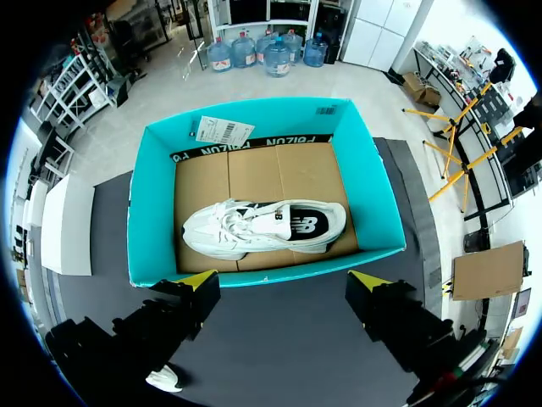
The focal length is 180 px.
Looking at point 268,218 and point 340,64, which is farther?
point 340,64

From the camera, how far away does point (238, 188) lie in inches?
14.67

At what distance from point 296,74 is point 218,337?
2285mm

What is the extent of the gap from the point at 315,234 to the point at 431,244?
375 mm

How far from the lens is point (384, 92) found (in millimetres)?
1680

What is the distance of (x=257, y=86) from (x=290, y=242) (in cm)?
185.9

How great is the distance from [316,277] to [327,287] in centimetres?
3.3

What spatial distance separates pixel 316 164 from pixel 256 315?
35.3 centimetres

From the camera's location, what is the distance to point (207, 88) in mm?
1499

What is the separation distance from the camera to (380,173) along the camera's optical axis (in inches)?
9.68

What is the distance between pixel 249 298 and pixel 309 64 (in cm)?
246.7

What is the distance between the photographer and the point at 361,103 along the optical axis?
154.9cm

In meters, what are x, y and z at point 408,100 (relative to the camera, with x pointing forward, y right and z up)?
(1.712, 1.778, 1.540)

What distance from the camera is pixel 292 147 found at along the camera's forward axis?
40.6 cm

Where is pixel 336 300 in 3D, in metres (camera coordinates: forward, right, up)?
(0.324, 0.110, -0.191)

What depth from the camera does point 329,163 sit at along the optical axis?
40.1 centimetres

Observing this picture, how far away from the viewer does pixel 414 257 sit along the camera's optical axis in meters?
0.358

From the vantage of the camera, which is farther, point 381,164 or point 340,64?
point 340,64

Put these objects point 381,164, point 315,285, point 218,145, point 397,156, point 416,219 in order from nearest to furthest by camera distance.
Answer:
point 381,164
point 315,285
point 218,145
point 416,219
point 397,156

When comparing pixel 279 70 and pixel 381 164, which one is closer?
pixel 381 164

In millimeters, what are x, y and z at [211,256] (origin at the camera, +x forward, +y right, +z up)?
(305, -135, -89)

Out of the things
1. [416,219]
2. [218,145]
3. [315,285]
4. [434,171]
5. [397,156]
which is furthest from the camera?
[434,171]

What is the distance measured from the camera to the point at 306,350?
29.0 centimetres
